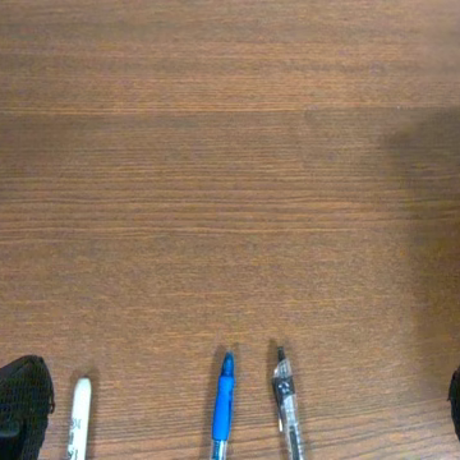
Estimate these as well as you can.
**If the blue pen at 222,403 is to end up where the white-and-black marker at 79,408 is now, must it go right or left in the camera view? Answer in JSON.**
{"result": "left"}

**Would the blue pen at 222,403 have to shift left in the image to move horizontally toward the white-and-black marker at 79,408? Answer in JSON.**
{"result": "yes"}

